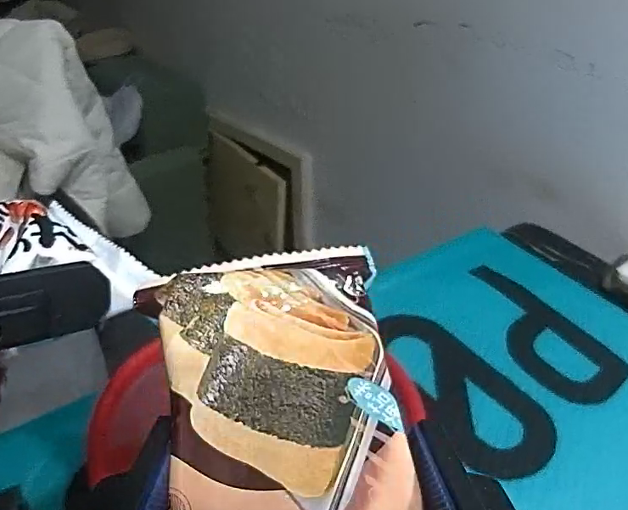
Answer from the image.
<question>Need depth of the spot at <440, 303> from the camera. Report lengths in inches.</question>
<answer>It's about 16.8 inches away.</answer>
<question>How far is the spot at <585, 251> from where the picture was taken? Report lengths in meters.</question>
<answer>The depth is 0.529 meters.</answer>
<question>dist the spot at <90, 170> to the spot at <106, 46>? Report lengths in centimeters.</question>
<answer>98.8 centimeters</answer>
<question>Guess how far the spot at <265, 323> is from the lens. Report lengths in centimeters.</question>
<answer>The spot at <265, 323> sits about 12.6 centimeters away.</answer>
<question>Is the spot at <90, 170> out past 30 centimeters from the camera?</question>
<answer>Yes</answer>
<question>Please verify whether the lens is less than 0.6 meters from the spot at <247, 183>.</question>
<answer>No</answer>
